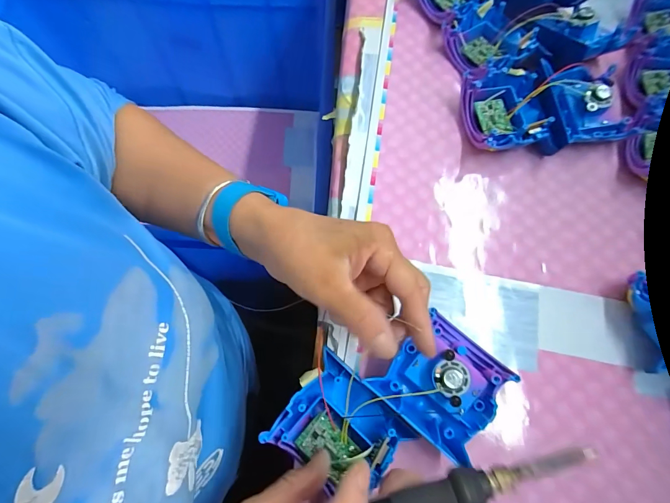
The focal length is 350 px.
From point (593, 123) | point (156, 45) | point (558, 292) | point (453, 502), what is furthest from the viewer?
point (156, 45)

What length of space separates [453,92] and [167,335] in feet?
1.212

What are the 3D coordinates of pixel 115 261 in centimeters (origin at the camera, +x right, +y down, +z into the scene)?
(-12.9, 0.6, 20.4)

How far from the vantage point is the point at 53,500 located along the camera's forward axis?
6.54 inches

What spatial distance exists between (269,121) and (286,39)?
0.643 feet

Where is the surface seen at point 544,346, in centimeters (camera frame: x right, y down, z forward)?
(18.2, 8.2, 30.0)

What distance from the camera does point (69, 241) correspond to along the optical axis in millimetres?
181

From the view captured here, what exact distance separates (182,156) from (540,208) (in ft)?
1.108

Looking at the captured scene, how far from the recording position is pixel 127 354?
0.197 metres

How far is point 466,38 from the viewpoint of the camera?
0.381 metres

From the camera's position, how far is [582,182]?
349 mm

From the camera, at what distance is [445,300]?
12.25 inches

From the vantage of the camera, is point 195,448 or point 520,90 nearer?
point 195,448

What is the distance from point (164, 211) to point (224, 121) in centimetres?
62.3

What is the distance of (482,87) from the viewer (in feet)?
1.136

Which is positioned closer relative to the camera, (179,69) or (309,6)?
(309,6)

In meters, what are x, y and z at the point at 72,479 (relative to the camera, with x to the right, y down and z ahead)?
(-0.132, 0.115, 0.174)

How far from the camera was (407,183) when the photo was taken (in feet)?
1.132

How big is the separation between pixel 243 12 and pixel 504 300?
657 millimetres

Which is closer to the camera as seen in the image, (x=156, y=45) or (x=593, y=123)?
(x=593, y=123)

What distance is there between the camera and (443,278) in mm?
317

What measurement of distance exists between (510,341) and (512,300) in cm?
3.6

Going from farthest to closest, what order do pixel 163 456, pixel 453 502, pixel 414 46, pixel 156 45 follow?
1. pixel 156 45
2. pixel 414 46
3. pixel 163 456
4. pixel 453 502
